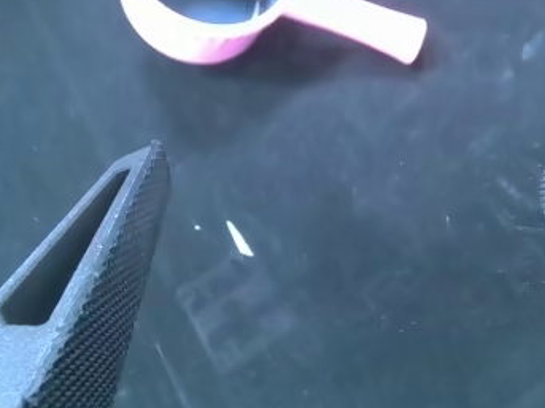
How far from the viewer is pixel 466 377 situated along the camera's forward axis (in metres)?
0.23

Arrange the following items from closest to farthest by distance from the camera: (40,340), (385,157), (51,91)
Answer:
(40,340), (385,157), (51,91)

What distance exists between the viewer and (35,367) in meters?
0.08

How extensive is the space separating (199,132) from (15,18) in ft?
0.53

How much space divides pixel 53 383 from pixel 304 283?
0.601 feet

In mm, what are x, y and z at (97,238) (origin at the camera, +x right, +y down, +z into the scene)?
(-35, 7, 106)

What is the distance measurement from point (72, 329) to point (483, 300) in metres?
0.20

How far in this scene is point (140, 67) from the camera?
314 mm

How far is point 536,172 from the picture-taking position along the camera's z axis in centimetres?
24.1

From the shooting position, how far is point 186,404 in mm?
257

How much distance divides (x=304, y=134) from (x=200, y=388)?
0.455ft

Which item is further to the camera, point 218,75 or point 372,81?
point 218,75

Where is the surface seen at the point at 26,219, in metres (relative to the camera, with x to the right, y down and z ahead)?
(-0.140, 0.009, 0.307)

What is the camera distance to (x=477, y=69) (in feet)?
0.86

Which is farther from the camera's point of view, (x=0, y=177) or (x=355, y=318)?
(x=0, y=177)

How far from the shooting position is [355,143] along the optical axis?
268 mm

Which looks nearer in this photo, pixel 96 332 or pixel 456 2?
pixel 96 332

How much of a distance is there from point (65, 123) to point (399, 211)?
204 millimetres

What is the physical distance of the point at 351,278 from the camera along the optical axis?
0.825 feet

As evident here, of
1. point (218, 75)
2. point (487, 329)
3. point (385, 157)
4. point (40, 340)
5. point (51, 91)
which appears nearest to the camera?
point (40, 340)

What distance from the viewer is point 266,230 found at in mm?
269

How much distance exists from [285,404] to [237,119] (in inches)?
5.90

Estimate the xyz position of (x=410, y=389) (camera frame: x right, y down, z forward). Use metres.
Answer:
(0.063, 0.085, 0.232)
